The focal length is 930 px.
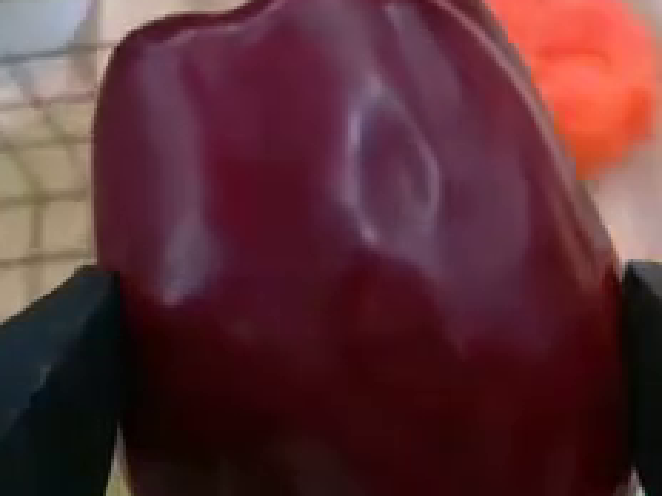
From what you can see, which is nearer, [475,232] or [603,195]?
[475,232]

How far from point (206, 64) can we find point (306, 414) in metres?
0.039

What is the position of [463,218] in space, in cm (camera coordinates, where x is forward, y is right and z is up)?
(9.3, 1.3, 0.3)

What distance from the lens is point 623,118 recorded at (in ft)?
1.133

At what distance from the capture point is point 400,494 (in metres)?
0.093

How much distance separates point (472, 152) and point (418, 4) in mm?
19

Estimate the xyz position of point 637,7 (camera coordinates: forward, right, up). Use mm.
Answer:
(414, 136, 108)

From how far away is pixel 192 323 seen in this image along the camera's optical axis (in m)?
0.095

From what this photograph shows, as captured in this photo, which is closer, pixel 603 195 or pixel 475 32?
pixel 475 32

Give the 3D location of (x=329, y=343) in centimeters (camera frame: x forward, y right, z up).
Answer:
(9.1, 0.0, -0.9)

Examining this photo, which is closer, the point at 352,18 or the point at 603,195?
the point at 352,18

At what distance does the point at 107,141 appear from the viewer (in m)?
0.107

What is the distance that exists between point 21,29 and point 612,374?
384 millimetres

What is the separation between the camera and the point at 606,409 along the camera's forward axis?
0.098 metres

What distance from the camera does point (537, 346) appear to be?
0.305 ft

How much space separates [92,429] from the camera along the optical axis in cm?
9.3

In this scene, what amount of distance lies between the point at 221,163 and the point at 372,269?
0.065ft

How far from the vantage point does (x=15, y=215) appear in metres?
0.414

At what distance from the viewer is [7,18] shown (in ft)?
1.355

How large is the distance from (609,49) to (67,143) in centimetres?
23.9

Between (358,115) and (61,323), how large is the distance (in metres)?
0.036
